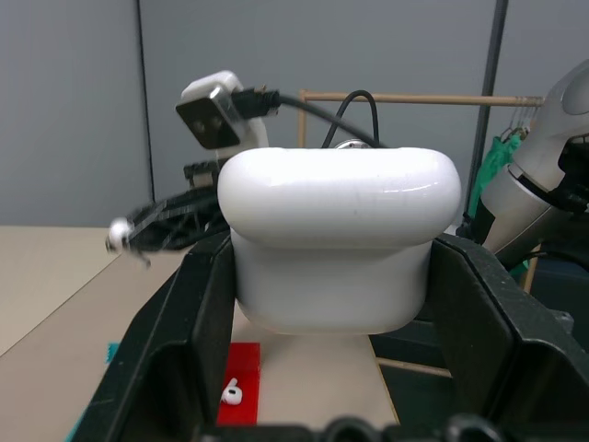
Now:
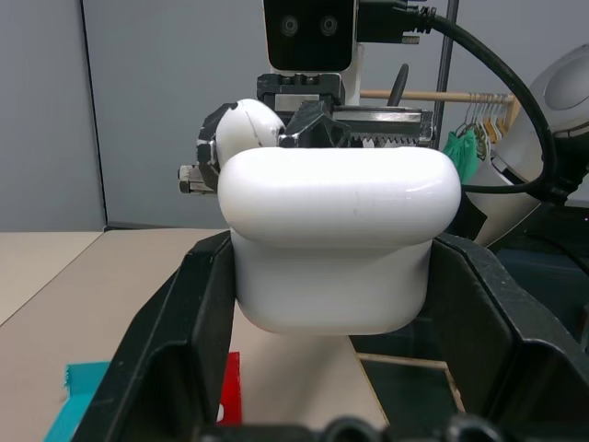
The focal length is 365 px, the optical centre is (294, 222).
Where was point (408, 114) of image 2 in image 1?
moved
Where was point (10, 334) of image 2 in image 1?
[62, 312]
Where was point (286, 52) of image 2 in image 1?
moved
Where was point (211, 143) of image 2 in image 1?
moved
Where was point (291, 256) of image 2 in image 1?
moved
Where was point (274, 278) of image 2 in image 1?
moved
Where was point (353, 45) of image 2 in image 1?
moved
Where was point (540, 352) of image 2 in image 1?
on the gripper
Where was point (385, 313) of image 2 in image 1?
on the gripper
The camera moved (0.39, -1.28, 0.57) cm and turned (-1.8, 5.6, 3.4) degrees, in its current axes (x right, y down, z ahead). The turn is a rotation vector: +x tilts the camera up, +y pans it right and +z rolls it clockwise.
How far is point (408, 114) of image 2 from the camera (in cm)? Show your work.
Match in image 1: it moved, so can't triangulate
Depth ≈ 15.5 cm
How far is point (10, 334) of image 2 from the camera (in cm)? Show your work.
Match in image 1: (62, 312)
Lens distortion: too large to triangulate
Depth ≈ 39.8 cm
